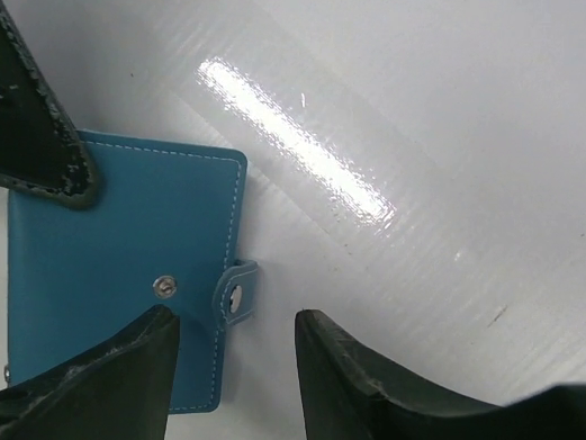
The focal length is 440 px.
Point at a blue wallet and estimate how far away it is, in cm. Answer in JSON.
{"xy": [156, 242], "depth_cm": 15.5}
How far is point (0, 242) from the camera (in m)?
0.200
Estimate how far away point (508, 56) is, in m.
0.163
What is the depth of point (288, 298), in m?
0.181
